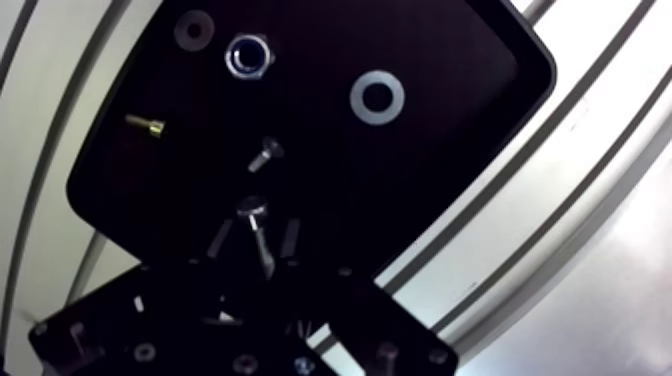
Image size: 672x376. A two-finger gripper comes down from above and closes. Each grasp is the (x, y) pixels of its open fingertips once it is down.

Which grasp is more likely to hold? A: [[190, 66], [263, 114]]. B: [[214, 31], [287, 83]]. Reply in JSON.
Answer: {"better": "B", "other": "slips"}

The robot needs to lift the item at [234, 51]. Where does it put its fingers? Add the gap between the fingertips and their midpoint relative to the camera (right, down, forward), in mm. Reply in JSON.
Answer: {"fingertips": [[238, 8], [269, 100]], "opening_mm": 42, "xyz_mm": [-32, -59, 148]}

